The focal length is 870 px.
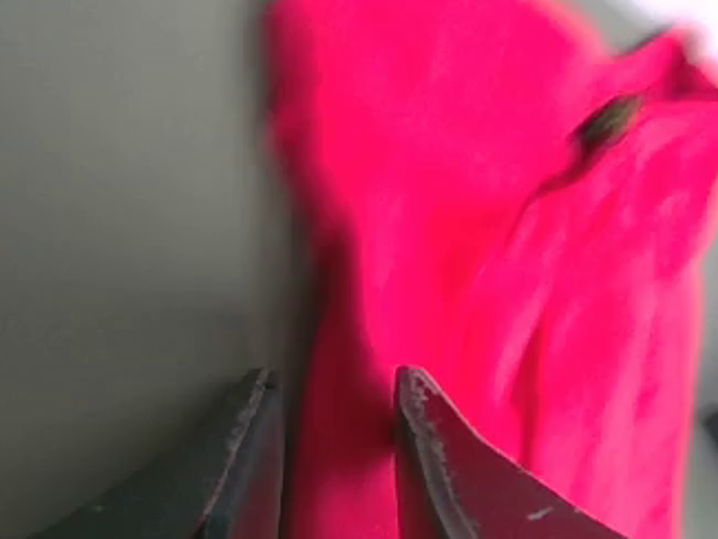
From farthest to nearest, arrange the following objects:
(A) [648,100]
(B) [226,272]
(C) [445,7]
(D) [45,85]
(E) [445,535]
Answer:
(A) [648,100], (C) [445,7], (B) [226,272], (D) [45,85], (E) [445,535]

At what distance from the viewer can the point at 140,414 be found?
0.425 ft

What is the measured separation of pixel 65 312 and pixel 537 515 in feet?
0.228

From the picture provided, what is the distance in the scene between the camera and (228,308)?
0.143m

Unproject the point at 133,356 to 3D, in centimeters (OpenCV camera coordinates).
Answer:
(-3.4, 1.3, 12.8)

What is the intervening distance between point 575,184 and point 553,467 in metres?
0.071

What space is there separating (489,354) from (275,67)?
8.3 centimetres

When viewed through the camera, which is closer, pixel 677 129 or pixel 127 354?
pixel 127 354

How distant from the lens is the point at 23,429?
0.373 feet

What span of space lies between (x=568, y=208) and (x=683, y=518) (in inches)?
7.47

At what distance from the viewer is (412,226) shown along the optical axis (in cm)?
17.0

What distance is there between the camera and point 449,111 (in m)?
0.179

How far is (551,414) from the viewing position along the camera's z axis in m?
0.217

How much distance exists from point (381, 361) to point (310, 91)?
0.050 m

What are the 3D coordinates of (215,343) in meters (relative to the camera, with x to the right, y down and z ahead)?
(-0.024, 0.012, 0.141)

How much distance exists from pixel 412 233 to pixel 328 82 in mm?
36

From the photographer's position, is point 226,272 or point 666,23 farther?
point 666,23

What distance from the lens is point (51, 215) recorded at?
115 mm

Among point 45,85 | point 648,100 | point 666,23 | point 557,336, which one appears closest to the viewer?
point 45,85

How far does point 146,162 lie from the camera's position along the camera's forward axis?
0.418ft

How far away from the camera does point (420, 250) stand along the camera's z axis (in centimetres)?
17.4

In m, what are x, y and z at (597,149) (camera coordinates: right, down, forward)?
(0.063, -0.032, 0.231)
